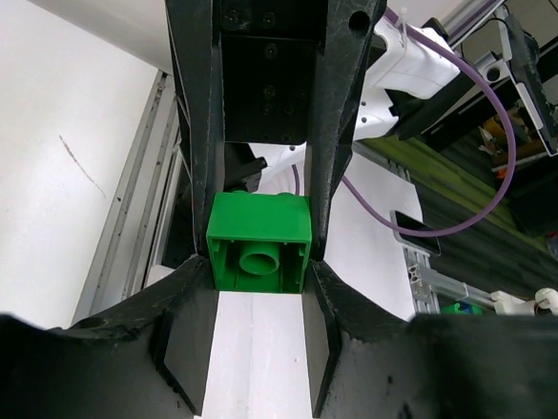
Measure how far the spot at x=424, y=246 and the spot at x=236, y=213 are from each other. Answer in centimetres.
79.4
Check: the spot at x=264, y=120 nearer than 40cm to camera? Return a boolean.
True
What's the distance from my viewpoint to the spot at x=236, y=213, in centimetres?
11.9
So how far is the spot at x=189, y=48 from the spot at x=418, y=136, in centimetres?
355.4
